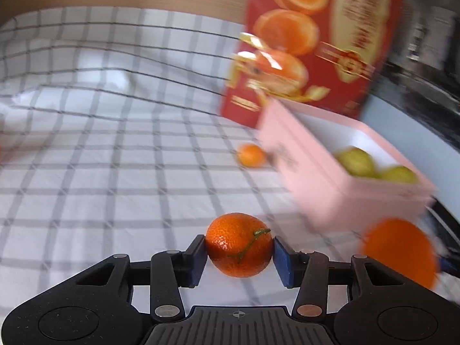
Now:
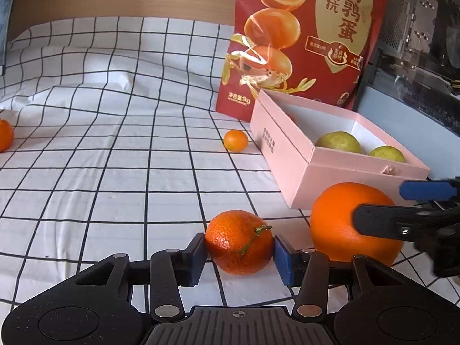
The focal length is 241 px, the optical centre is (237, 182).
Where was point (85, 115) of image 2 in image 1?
[78, 119]
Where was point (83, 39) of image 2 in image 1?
[76, 31]
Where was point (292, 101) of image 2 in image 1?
[305, 111]
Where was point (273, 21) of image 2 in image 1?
[289, 24]
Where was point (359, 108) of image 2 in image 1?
[363, 116]
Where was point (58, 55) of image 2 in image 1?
[47, 49]
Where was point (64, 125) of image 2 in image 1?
[56, 133]
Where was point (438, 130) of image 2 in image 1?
[444, 148]
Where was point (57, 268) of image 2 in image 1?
hidden
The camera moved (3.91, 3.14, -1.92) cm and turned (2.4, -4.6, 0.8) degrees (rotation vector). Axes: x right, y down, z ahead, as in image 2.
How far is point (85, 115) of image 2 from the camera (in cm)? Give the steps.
Match in image 1: (78, 119)
Lens distortion: too large to triangulate
Estimated depth ≈ 30.8 cm
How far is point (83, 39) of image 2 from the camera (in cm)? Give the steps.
Match in image 1: (76, 31)
Lens distortion: too large to triangulate
Estimated depth ≈ 32.0 cm
